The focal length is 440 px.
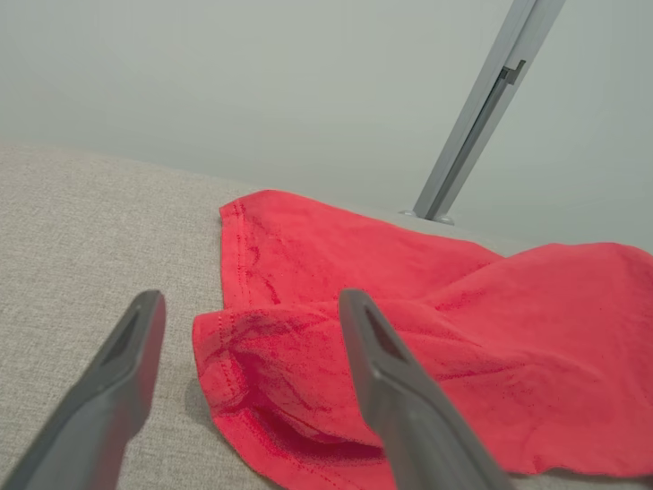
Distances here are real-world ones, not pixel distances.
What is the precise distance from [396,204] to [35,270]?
24.05 inches

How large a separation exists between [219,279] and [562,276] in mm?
234

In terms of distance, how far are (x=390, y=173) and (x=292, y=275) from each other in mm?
488

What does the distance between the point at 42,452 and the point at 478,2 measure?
0.70 meters

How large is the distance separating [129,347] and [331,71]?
0.61m

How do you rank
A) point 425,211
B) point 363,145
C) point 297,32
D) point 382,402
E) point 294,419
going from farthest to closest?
1. point 425,211
2. point 363,145
3. point 297,32
4. point 294,419
5. point 382,402

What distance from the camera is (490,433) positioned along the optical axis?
22.8cm

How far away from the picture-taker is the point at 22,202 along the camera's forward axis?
0.30 metres

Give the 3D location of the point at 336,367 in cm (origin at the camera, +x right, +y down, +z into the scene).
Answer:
(0.4, 5.1, 18.5)

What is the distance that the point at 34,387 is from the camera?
184 millimetres

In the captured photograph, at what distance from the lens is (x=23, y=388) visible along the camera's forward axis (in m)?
0.18

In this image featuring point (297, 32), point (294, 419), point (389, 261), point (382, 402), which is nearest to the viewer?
point (382, 402)

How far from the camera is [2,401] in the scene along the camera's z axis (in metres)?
0.17

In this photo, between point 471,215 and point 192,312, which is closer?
point 192,312

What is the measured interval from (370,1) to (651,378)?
0.52 metres

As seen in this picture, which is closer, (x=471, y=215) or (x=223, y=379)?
(x=223, y=379)

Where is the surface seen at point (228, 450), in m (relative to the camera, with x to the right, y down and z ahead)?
(-0.043, 0.091, 0.191)

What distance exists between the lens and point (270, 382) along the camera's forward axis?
0.19 metres

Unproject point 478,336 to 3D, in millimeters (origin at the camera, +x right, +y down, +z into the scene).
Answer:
(83, 51, 260)

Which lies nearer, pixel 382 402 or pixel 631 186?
pixel 382 402

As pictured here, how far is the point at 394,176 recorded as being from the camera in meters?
0.74

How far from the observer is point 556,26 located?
649mm

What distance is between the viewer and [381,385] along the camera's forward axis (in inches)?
3.13
